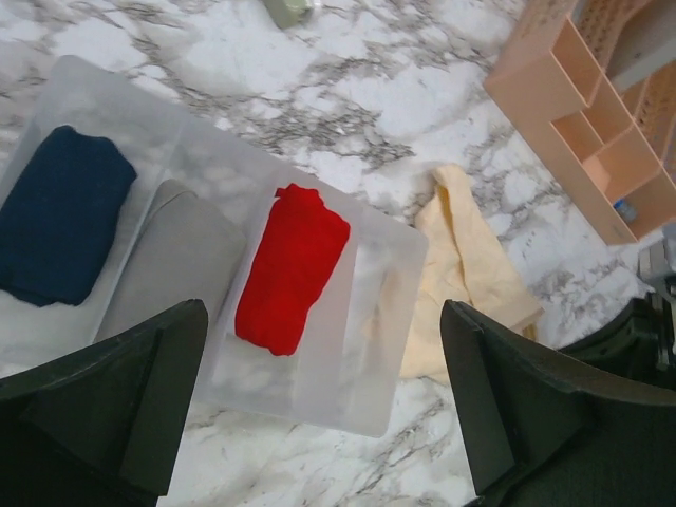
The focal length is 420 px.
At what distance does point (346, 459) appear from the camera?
36.9 centimetres

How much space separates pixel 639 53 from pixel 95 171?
0.570 meters

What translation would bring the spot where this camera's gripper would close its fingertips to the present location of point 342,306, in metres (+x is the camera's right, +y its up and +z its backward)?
(0.008, -0.025, -0.230)

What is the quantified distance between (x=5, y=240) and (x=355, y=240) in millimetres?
259

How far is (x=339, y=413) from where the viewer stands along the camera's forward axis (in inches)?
14.54

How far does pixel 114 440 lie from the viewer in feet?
0.292

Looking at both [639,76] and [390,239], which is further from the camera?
[639,76]

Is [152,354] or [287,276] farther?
[287,276]

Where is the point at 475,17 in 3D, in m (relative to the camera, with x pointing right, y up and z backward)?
(0.167, 0.300, -0.510)

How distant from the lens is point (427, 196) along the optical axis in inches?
17.47

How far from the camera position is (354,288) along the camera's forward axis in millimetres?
388

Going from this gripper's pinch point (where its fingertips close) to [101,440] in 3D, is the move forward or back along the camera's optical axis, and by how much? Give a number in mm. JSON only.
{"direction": "back", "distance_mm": 65}

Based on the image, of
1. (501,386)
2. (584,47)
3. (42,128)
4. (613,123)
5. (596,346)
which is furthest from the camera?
(613,123)

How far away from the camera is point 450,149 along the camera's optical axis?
1.534 feet

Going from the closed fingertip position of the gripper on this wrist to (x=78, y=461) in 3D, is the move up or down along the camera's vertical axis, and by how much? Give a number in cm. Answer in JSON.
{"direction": "down", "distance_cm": 1.9}

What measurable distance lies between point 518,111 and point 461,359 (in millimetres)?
473

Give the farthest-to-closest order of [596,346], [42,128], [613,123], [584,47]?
[613,123] → [584,47] → [596,346] → [42,128]

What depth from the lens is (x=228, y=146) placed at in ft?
1.107

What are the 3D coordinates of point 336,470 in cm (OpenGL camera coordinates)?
(-0.5, -18.7, -36.3)

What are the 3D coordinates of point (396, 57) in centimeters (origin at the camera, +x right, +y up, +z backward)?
(5.9, 21.4, -43.8)

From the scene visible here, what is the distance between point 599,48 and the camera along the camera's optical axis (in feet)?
1.682

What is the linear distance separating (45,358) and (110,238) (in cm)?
8.8

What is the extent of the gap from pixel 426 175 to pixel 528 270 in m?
0.195

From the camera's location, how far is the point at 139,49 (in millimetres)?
308

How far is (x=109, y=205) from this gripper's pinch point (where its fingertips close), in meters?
0.190

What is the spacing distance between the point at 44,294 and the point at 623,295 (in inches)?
28.78

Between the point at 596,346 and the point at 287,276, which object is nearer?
the point at 287,276
